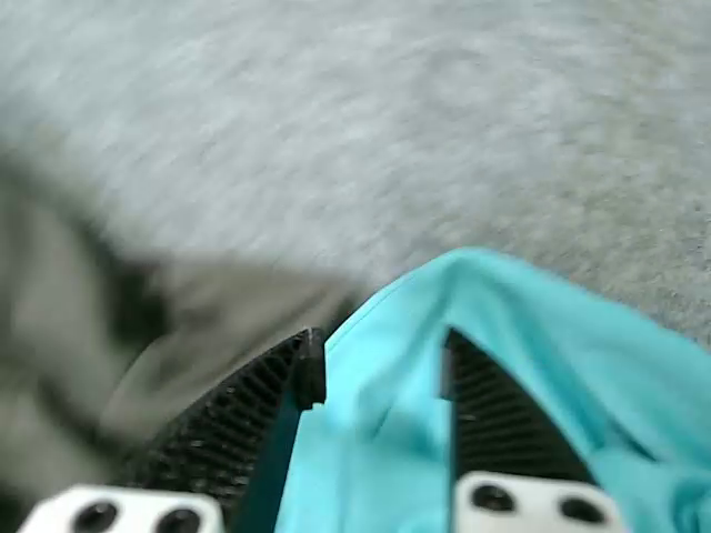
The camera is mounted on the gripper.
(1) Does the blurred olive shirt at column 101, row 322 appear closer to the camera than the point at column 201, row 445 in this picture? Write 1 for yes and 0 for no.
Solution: 0
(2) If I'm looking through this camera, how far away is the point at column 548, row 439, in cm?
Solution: 9cm
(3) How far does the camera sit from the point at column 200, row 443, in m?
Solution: 0.09m
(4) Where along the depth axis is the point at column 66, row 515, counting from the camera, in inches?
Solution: 3in
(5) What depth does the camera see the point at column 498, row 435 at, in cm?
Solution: 9cm
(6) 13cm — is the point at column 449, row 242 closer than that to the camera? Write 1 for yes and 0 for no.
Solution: 0
